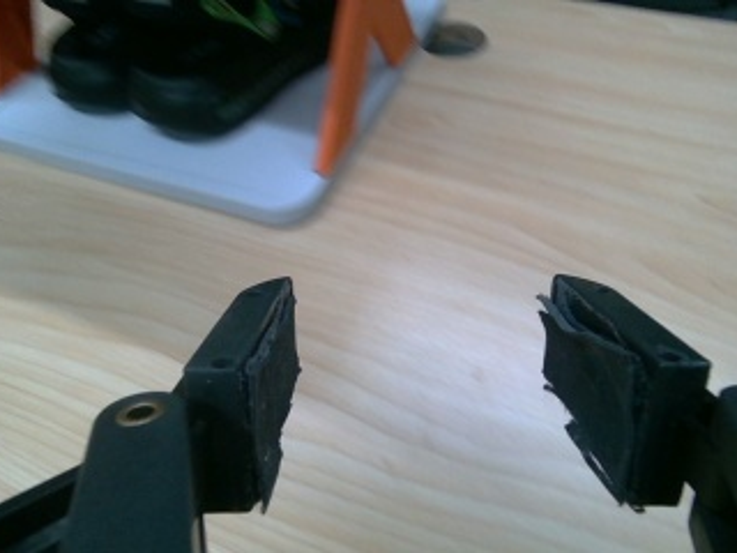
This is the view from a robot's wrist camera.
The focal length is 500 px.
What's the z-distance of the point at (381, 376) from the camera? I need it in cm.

21.1

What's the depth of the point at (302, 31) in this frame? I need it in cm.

30.9

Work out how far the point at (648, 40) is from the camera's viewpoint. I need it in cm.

34.5

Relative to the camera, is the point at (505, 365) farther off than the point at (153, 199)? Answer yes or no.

no

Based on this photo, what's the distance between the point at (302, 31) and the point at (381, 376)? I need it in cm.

22.2

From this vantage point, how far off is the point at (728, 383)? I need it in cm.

20.0

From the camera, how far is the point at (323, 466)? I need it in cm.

19.1

